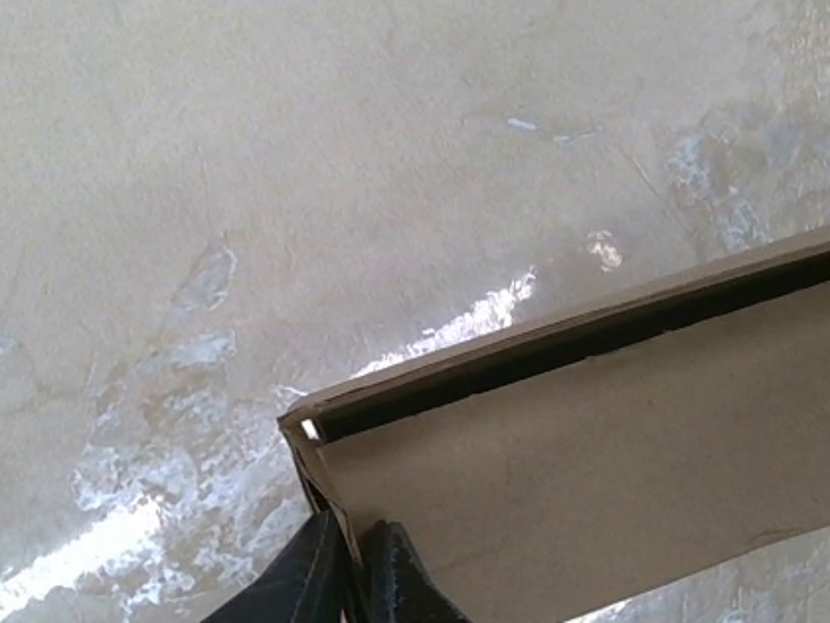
What's the z-distance of the box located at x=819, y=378 from the camera?
a: 85 mm
b: 150 mm
b
How should I move, left or right, to get my gripper in line with the box?
a: left
b: right
b
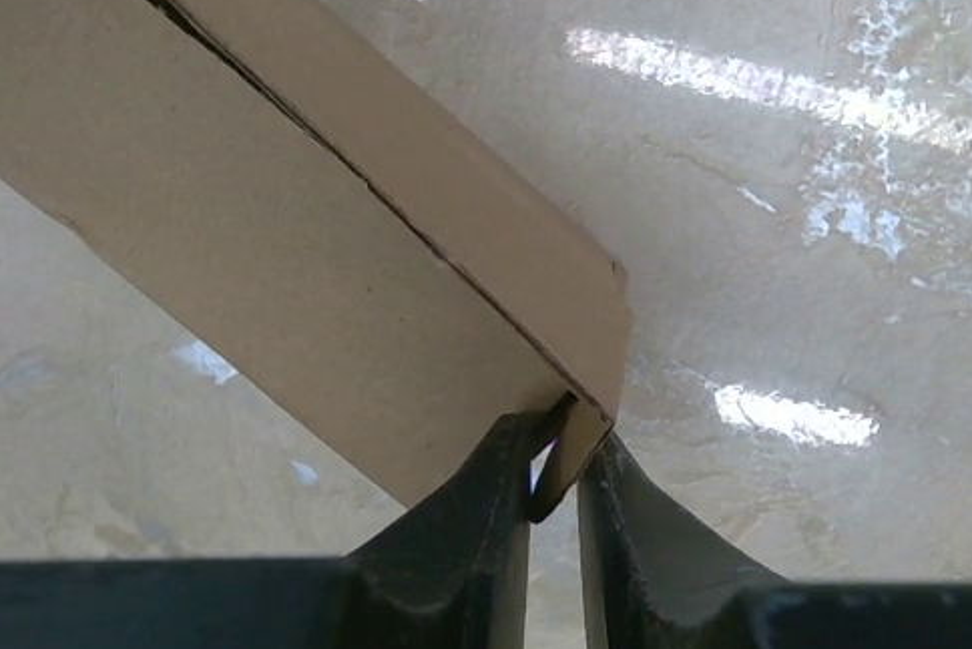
What's the z-distance of the box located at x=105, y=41 from the camera?
a: 853 mm
b: 251 mm
c: 136 mm
d: 463 mm
c
How should I move, left or right, to get my gripper in line with the box?
a: left
b: right
a
